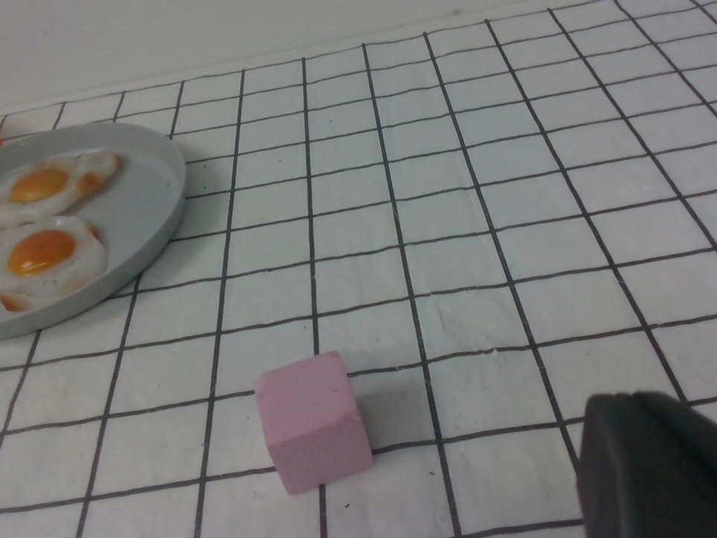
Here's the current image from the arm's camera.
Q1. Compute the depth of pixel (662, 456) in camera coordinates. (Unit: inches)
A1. 3.6 in

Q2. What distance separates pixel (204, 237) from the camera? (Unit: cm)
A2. 38.3 cm

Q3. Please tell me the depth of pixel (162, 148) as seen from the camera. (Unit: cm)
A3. 43.6 cm

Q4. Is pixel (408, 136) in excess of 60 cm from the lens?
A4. nope

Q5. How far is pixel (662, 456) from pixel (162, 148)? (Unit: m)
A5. 0.396 m

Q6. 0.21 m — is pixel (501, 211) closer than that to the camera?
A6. nope

